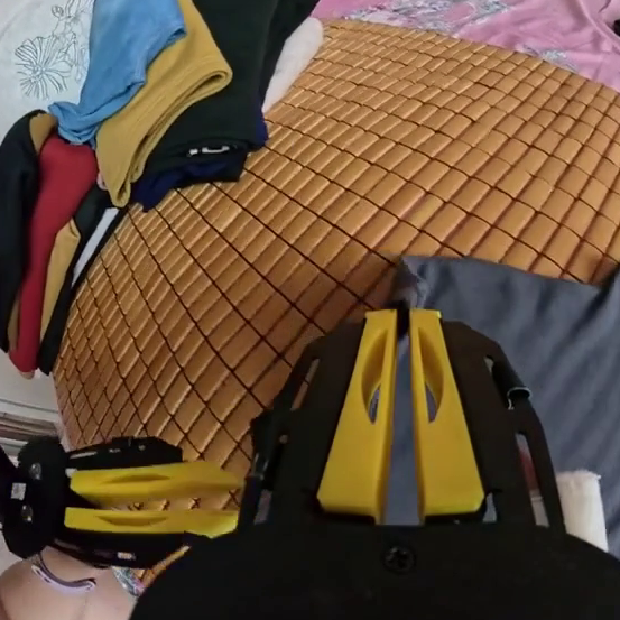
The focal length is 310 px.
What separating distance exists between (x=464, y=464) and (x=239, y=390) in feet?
0.739

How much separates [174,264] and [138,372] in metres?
0.125

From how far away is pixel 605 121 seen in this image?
20.6cm

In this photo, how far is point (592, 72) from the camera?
0.775 ft

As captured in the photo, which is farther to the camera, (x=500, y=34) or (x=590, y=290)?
(x=500, y=34)

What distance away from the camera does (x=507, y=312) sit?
190 mm

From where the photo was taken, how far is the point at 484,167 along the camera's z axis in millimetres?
244

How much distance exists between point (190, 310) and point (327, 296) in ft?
0.490

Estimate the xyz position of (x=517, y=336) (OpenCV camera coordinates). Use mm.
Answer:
(141, 19, 182)

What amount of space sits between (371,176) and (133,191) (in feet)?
1.132

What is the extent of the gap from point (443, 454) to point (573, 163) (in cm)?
31.8

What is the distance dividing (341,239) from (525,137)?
222 mm

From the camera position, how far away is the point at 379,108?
1.081 feet

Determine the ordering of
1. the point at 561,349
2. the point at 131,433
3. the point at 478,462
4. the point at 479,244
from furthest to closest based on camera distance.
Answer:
the point at 131,433 → the point at 479,244 → the point at 561,349 → the point at 478,462

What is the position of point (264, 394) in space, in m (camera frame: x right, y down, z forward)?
(-0.039, 0.067, 0.251)

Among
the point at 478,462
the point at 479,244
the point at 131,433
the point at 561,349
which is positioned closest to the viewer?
the point at 478,462

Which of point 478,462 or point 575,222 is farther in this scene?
point 575,222

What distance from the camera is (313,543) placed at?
0.048 meters

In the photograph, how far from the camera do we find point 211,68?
0.274m

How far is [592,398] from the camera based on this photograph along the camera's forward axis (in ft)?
0.482

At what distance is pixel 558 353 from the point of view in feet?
0.545

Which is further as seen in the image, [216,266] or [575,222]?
[216,266]

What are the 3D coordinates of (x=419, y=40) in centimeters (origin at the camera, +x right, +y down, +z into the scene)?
(14.6, -44.2, 37.7)
